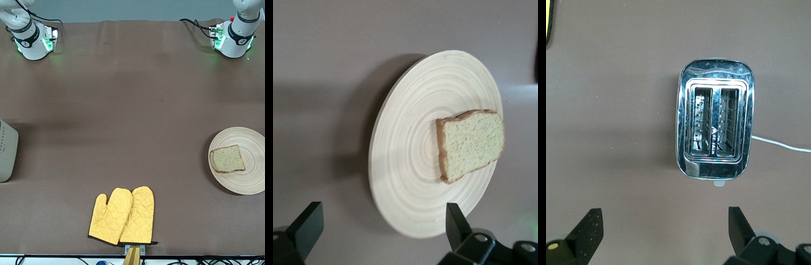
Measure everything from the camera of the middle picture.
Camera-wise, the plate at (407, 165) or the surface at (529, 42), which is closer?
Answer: Pretty sure it's the plate at (407, 165).
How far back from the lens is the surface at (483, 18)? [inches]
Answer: The camera is 16.6 in from the surface at (483, 18).
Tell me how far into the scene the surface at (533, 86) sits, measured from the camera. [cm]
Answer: It's 60.8 cm away.
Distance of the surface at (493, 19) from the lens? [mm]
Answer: I'd say 444 mm.
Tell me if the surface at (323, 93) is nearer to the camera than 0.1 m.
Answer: no
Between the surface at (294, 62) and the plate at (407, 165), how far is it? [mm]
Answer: The distance is about 204 mm.
